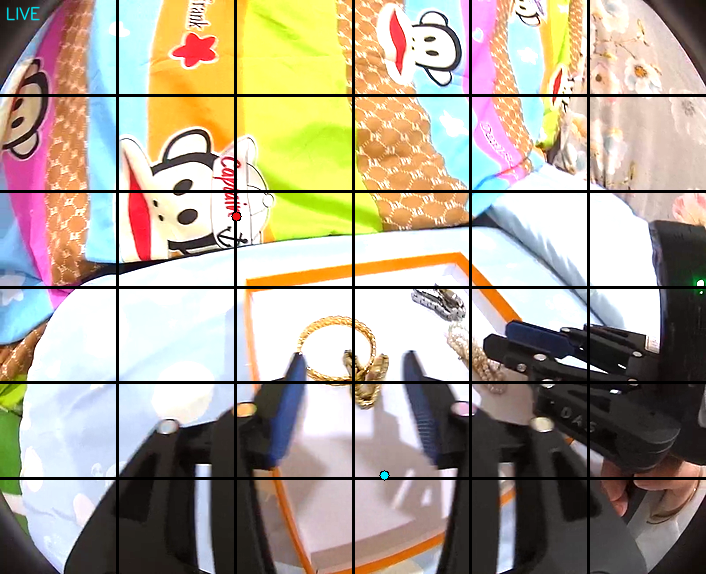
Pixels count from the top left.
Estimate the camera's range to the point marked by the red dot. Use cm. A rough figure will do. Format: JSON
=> {"value_cm": 29}
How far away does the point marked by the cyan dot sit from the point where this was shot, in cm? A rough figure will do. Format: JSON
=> {"value_cm": 13}
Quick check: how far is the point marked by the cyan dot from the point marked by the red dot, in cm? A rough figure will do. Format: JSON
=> {"value_cm": 29}
